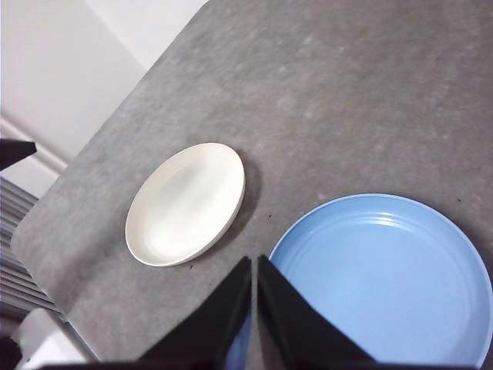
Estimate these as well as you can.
The along-axis distance from the fingertips to the blue plate at (386, 267) works out to 174 millimeters.
Measured against the claw, the blue plate at (386, 267) lies right.
Looking down the gripper's axis, the fingertips are behind the white plate at (187, 203) by 366 millimeters.
